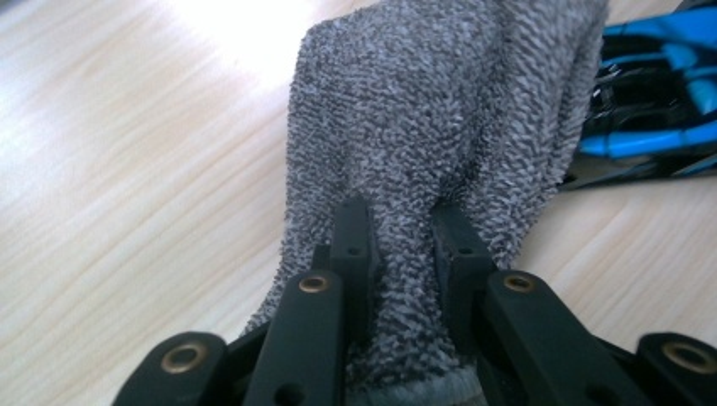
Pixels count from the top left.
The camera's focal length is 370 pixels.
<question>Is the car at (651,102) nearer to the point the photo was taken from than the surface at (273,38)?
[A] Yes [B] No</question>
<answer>[A]</answer>
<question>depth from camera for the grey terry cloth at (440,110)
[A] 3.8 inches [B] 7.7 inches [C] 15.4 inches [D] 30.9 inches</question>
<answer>[A]</answer>
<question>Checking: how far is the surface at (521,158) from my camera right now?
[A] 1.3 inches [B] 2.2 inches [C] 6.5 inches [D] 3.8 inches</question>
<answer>[D]</answer>
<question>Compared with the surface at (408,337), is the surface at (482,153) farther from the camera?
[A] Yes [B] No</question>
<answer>[A]</answer>
